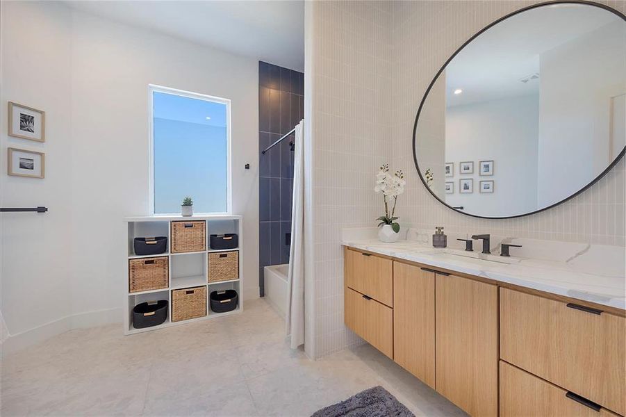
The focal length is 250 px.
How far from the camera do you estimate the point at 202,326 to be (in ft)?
7.66

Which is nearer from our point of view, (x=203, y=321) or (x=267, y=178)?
(x=203, y=321)

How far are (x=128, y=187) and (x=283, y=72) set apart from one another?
2.23 metres

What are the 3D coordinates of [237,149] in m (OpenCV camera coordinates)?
(-0.88, -0.69, 2.95)

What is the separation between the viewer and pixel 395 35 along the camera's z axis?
214cm

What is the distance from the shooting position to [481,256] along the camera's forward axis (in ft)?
4.50

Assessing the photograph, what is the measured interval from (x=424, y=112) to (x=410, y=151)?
297 millimetres

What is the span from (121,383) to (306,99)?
228 centimetres

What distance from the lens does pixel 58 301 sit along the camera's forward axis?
218 centimetres

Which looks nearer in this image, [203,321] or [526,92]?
[526,92]

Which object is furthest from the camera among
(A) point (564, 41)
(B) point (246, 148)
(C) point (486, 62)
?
(B) point (246, 148)

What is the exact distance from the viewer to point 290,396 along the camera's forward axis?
1455 mm

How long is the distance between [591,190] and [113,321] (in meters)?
3.64

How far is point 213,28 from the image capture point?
251 cm

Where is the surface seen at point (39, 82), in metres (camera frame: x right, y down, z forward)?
(-2.27, -1.05, 2.09)

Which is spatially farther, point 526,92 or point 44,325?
point 44,325

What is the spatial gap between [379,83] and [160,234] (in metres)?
2.55

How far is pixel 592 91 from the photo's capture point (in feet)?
3.81

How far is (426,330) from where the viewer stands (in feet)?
4.37

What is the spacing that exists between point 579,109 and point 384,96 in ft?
4.02

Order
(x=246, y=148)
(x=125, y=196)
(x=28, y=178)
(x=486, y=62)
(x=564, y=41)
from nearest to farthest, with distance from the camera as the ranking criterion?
(x=564, y=41)
(x=486, y=62)
(x=28, y=178)
(x=125, y=196)
(x=246, y=148)

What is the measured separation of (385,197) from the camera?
2.09 m

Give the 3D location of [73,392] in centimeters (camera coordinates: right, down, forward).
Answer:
(-141, 109, 149)
